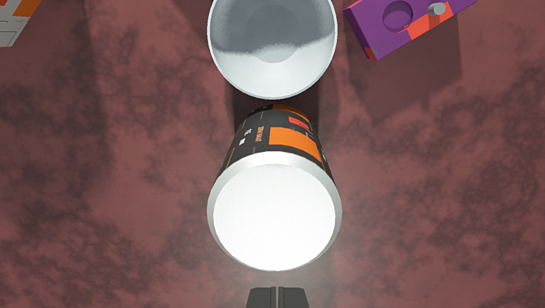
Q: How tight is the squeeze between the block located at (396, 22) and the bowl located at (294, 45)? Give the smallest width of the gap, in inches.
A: 0.4 in.
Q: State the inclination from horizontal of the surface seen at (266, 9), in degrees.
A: 0 deg.
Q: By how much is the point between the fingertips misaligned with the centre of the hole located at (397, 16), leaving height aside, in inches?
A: 4.9 in.
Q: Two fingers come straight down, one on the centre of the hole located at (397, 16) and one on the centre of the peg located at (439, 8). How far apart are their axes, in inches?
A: 0.9 in.
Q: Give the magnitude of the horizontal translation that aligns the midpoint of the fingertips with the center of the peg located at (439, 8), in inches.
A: 5.6 in.
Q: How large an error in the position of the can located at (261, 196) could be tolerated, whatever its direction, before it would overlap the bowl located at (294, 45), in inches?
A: 0.3 in.
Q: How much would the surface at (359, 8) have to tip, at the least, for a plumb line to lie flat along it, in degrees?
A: 90 deg.
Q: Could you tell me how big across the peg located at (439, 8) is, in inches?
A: 0.3 in.
